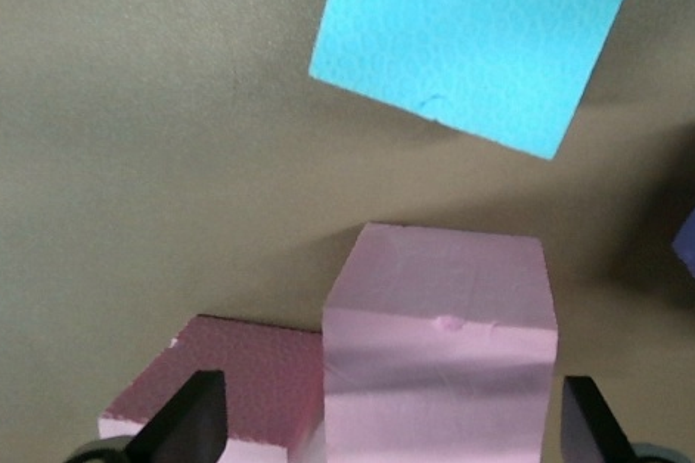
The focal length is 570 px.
<question>In your own frame, how far and which ways do you need to move to touch the pink block located at (441, 367) in cm? Format: JSON Use signs: + is right and up and forward.</question>
<answer>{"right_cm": 1.3, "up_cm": 1.6, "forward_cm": -1.1}</answer>
